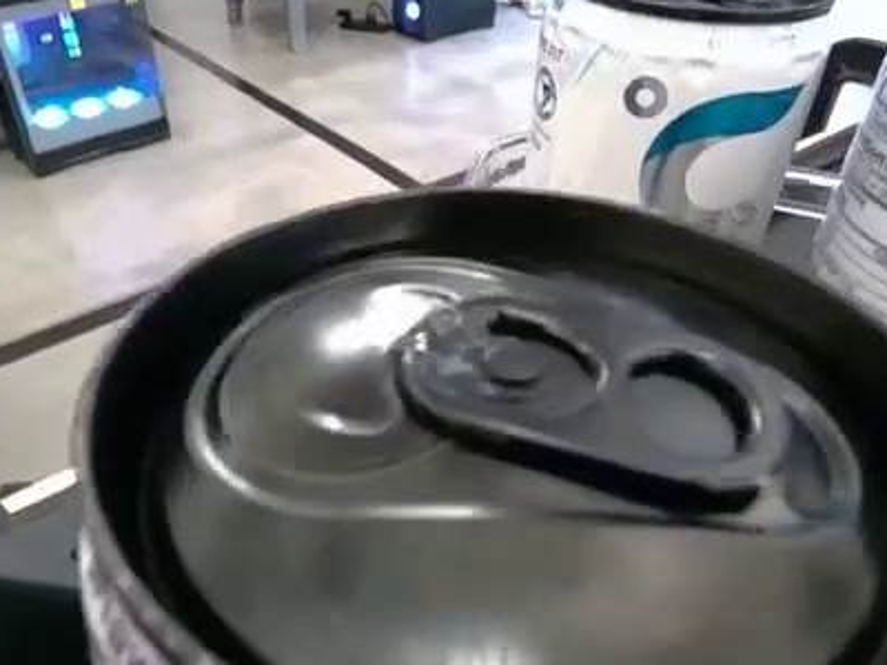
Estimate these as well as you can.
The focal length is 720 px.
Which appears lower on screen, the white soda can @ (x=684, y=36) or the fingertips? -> The fingertips are lower in the picture.
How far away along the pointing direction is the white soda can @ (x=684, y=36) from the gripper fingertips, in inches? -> 1.7 inches forward.
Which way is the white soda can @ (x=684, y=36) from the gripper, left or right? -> I'd say right.
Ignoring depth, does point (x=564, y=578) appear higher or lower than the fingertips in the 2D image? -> In the 2D image, point (x=564, y=578) appears lower than the fingertips.
